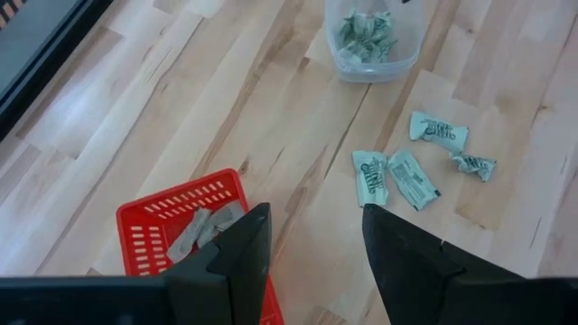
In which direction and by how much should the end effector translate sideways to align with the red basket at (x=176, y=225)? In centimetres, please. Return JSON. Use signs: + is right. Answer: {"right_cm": -13}
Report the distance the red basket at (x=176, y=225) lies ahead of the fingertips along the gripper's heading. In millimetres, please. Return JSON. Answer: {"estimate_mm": 167}
